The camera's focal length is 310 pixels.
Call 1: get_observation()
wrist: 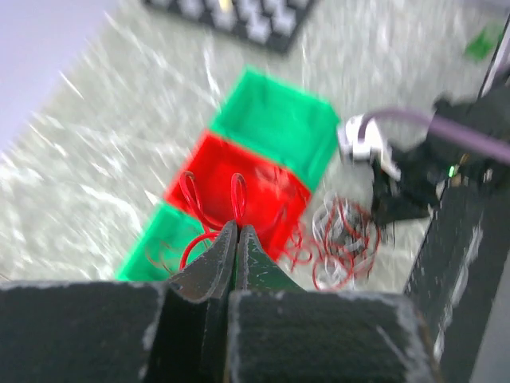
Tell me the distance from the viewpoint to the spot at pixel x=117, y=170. Depth: 53.4 centimetres.
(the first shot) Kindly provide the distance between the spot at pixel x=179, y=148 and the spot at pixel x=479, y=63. Looks like 55.9 centimetres.
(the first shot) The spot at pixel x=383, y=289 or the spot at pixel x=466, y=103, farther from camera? The spot at pixel x=383, y=289, by depth.
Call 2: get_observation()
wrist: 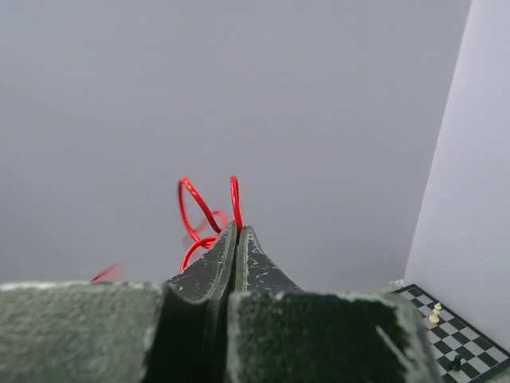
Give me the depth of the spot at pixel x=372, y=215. Maybe 90.9 centimetres.
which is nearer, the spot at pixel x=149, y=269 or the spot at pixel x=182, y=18 Pretty sure it's the spot at pixel x=182, y=18.
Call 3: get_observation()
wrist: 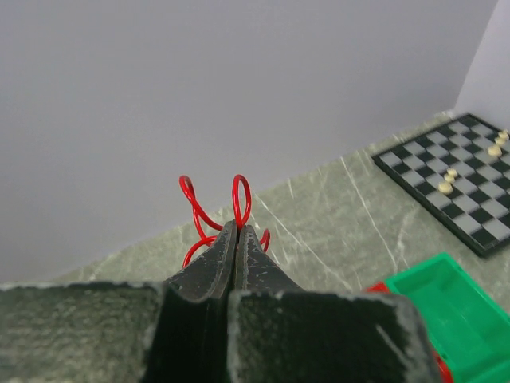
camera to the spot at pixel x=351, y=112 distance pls 70.8 centimetres from the camera.
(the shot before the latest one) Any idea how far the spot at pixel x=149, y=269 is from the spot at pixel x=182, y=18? Approximately 51.2 centimetres.
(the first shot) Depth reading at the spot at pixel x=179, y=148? I'd say 54.0 centimetres.
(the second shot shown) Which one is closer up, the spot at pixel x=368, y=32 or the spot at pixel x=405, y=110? Pretty sure it's the spot at pixel x=368, y=32.
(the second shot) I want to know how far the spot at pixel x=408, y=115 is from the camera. The depth is 81.7 centimetres.
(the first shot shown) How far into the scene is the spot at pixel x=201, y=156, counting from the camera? Close to 46.4 centimetres.
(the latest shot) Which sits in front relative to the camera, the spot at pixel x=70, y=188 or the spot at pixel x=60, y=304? I'd say the spot at pixel x=60, y=304.
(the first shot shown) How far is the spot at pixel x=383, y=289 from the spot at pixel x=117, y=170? My estimate is 47.2 centimetres.
